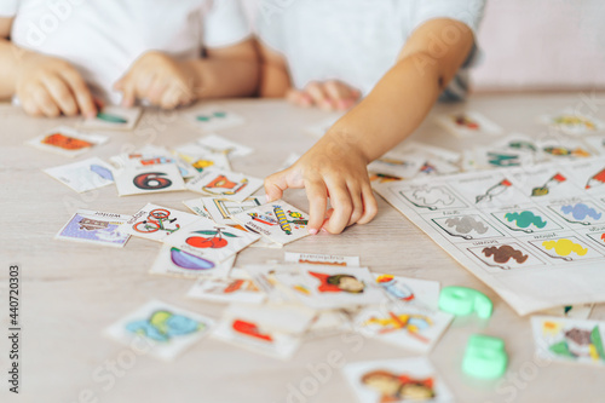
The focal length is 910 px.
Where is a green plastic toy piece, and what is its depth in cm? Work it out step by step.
Pixel: (465, 301)
Endpoints: (439, 297), (493, 307)
Size in the image = sqrt((493 - 439)^2 + (307 - 297)^2) = 55 px
Real size ≈ 2.7 cm
Depth = focal length * real size / size in the image = 910 * 2.7 / 55 = 44.7 cm
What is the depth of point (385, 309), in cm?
44.6
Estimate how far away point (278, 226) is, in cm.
51.4
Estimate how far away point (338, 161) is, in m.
0.543
